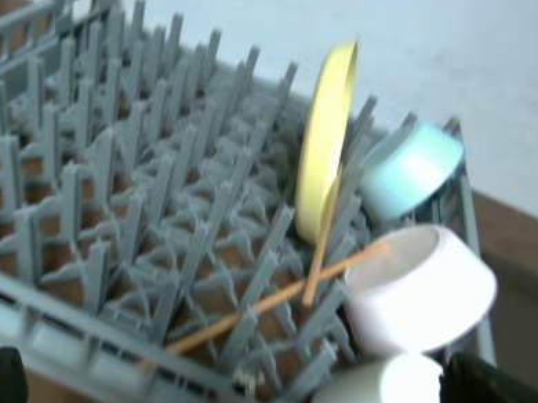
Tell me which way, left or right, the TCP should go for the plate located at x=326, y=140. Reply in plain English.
My answer: right.

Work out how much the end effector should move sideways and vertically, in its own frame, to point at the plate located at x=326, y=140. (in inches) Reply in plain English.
Go 2.6 in right and 0.9 in down.

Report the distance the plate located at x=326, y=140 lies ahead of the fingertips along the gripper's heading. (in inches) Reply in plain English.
9.6 in or so.

